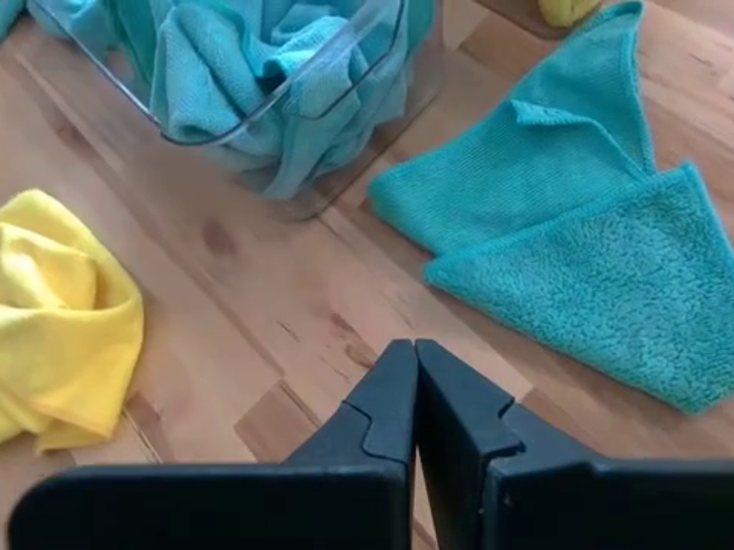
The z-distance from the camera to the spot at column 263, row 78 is 0.251 m.
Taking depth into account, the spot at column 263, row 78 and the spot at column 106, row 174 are 0.190 m apart.
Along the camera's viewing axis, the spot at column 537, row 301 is 0.248 m out.
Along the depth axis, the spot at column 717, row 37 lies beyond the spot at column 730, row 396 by 0.058 m.
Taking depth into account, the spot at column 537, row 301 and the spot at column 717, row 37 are 0.192 m apart.
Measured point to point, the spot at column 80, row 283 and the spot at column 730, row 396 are 0.362 m apart.
